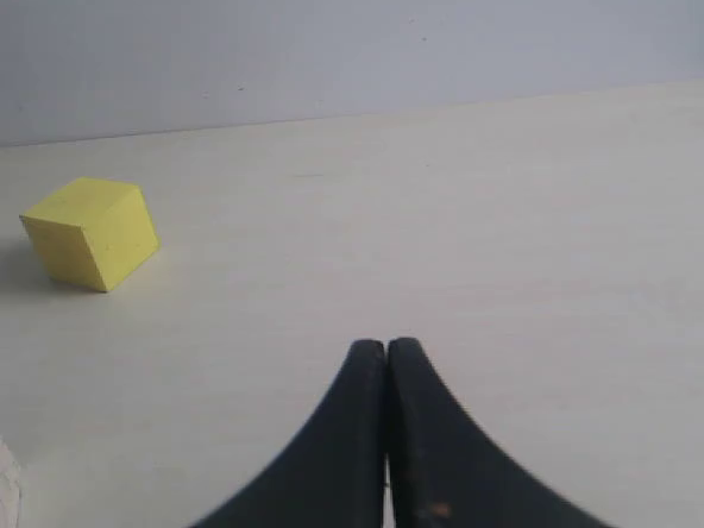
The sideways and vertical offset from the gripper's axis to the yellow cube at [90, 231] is 20.1 centimeters to the left and 8.0 centimeters down.
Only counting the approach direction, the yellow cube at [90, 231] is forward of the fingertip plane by 28.9 centimeters.
